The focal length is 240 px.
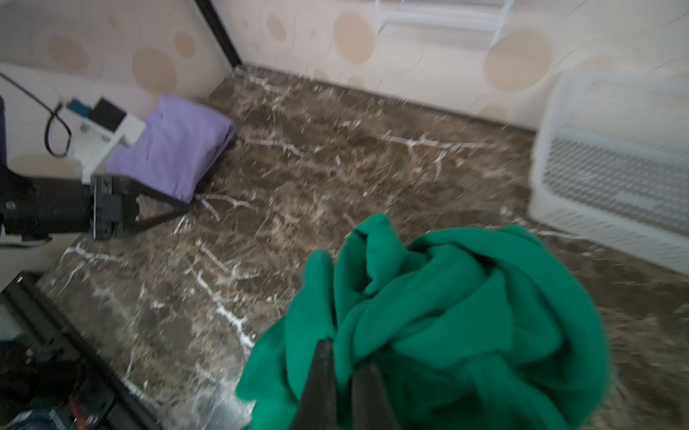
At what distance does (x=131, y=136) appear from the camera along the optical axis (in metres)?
0.287

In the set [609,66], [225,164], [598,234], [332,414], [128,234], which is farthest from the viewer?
[225,164]

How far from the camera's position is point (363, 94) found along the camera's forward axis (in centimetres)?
60.1

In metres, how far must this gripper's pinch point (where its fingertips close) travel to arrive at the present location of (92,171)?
0.343

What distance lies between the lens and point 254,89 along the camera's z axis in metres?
0.678

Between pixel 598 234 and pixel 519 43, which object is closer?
pixel 598 234

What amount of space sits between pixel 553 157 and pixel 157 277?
2.551 ft

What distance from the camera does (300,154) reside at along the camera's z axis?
21.54 inches

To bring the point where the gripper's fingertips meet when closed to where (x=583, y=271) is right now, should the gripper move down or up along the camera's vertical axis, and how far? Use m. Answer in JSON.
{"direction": "down", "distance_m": 0.030}

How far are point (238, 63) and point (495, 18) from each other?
0.719 metres

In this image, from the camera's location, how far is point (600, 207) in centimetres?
38.9

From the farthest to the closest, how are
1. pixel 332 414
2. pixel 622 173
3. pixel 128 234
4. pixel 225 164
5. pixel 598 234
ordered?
pixel 225 164 > pixel 622 173 > pixel 598 234 > pixel 128 234 > pixel 332 414

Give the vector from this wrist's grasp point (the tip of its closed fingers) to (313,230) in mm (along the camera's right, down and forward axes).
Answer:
(-56, -20, 365)

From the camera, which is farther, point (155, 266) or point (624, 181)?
point (155, 266)

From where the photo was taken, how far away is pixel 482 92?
50.4 centimetres

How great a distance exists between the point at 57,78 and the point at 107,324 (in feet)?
1.549

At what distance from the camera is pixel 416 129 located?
52.6 cm

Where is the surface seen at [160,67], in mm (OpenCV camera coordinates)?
(-480, -357, 631)

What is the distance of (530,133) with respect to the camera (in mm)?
477

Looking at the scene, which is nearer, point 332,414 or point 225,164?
point 332,414

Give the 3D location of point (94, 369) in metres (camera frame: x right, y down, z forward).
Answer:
(-0.422, 0.248, 0.409)

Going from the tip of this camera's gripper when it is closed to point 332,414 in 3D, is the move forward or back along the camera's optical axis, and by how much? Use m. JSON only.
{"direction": "back", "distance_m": 0.032}

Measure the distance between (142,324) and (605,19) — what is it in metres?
0.863

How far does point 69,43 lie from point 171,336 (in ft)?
1.918

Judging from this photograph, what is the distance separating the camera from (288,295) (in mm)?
414

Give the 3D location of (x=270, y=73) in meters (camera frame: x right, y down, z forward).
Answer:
(-0.210, -0.377, 0.697)

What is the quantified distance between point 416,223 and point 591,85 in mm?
350
